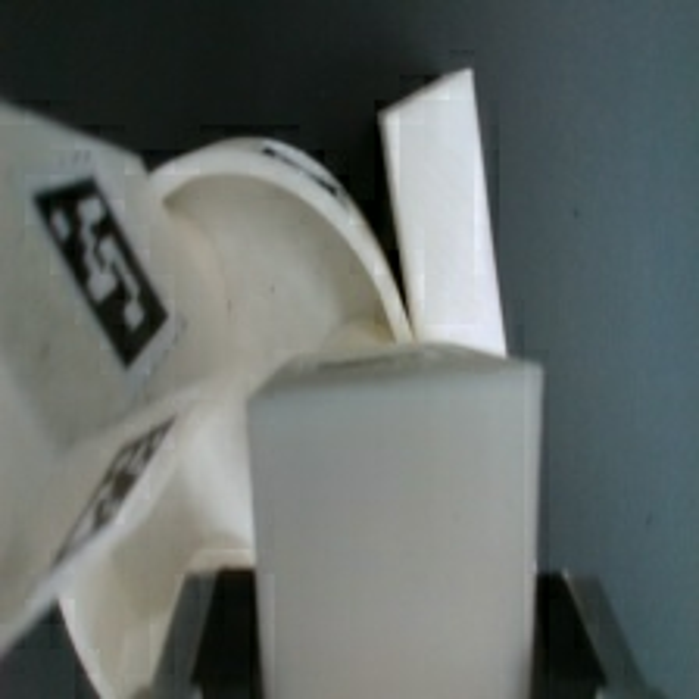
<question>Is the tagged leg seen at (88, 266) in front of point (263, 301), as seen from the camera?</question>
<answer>yep</answer>
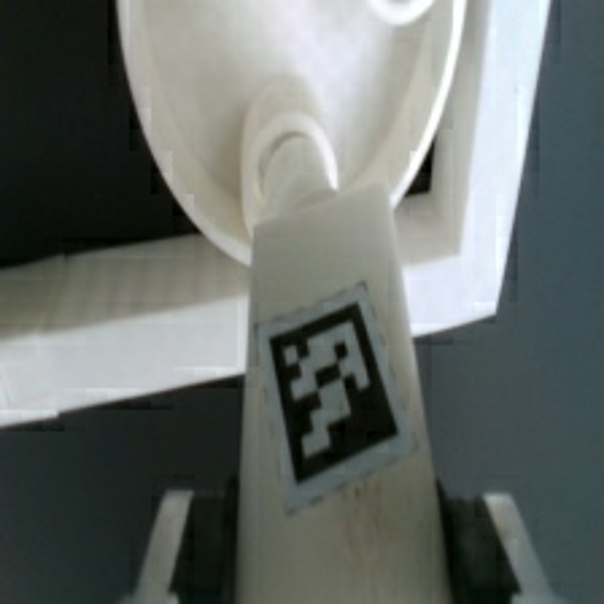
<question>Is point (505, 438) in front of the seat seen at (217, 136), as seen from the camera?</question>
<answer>nope</answer>
